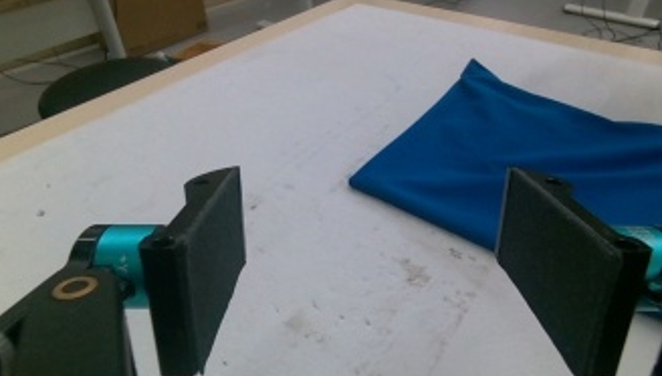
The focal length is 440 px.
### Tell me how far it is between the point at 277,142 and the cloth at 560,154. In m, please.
0.223 metres.

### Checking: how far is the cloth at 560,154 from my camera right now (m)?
0.334 metres.

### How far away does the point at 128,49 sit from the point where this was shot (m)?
2.151 metres.

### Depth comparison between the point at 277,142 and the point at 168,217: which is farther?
The point at 277,142.

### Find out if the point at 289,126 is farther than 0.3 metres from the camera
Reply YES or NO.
YES.

